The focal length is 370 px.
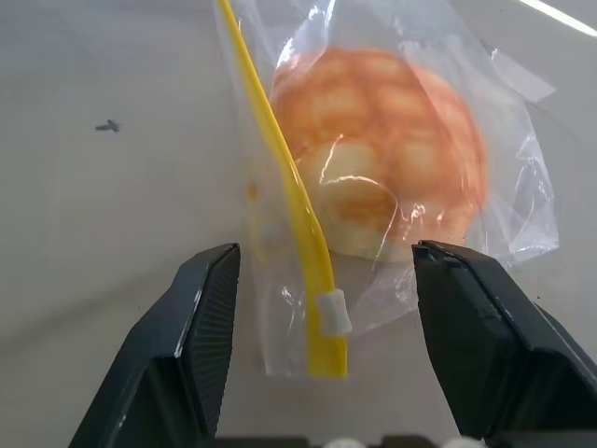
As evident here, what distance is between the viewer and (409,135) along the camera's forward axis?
0.355 ft

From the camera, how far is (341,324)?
0.271ft

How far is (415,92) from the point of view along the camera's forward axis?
0.118 m

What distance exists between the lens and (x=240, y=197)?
0.125 meters

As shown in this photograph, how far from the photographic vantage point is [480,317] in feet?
0.211

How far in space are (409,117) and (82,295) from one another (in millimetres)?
113

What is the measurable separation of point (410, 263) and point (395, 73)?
6.2cm

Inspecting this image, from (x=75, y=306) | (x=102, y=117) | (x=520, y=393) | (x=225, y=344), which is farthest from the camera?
(x=102, y=117)

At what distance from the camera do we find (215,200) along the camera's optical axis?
0.420ft

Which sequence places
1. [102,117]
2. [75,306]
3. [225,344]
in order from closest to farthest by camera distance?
[225,344] → [75,306] → [102,117]

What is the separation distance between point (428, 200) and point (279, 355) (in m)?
0.061

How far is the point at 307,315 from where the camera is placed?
86 mm

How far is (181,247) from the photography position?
0.401 feet

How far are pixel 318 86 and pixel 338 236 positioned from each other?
0.049m

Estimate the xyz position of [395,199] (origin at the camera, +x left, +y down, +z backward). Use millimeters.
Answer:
(-29, -7, -105)

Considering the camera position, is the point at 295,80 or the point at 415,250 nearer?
the point at 415,250

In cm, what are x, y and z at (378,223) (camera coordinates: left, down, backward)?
(-2.4, 0.0, -10.5)

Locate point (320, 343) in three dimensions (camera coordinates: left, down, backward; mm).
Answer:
(-6, 28, -84)

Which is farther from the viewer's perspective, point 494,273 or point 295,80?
point 295,80

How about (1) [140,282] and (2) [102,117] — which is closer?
(1) [140,282]

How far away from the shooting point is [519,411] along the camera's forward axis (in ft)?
0.203
